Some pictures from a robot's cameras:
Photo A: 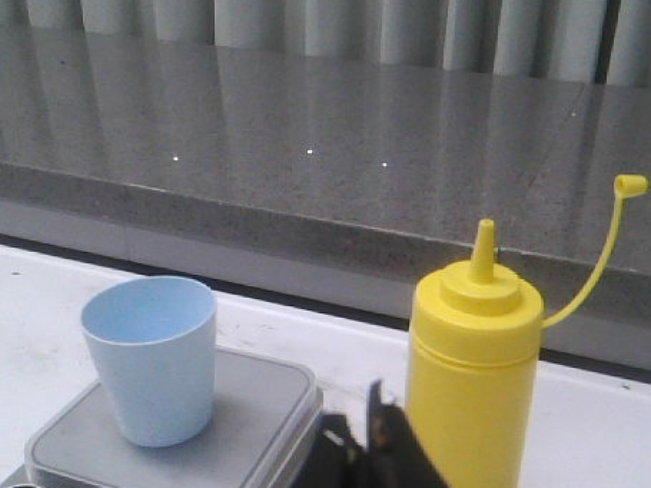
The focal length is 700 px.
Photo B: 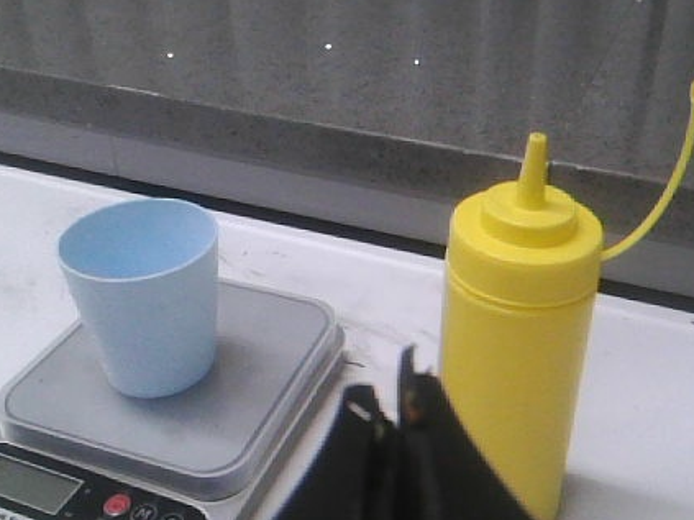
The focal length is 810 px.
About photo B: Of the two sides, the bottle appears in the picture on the right.
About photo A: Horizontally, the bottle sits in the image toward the right.
